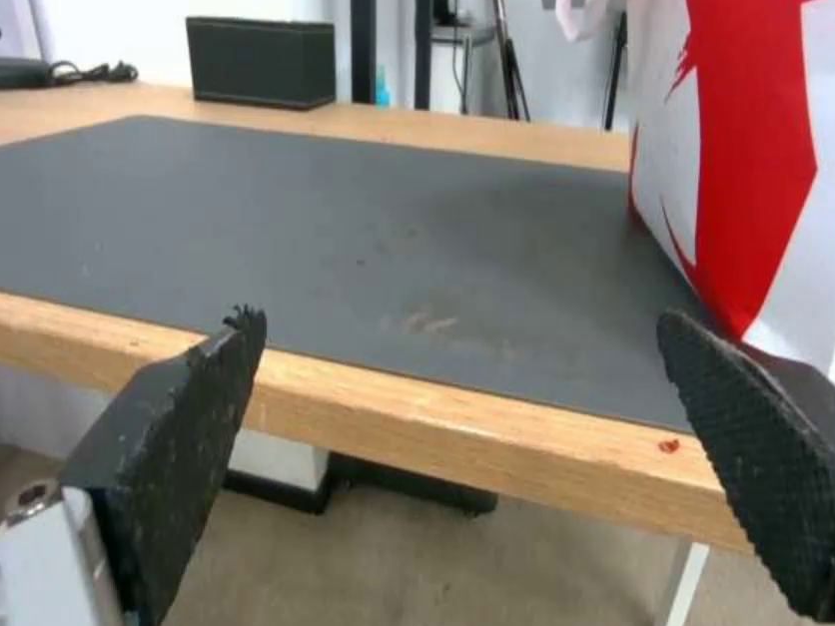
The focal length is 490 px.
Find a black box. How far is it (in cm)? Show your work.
Location: (247, 60)
Edges: (191, 60), (333, 67)
Apparent size = √((333 - 191)² + (67 - 60)²) = 142 px
True size ≈ 22.3 cm
Distance = focal length × true size / apparent size = 490 × 22.3 / 142 = 77.0 cm
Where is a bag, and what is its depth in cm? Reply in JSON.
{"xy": [769, 73], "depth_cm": 22.5}
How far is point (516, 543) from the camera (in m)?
1.171
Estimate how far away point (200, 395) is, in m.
0.096
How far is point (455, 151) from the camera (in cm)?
60.3
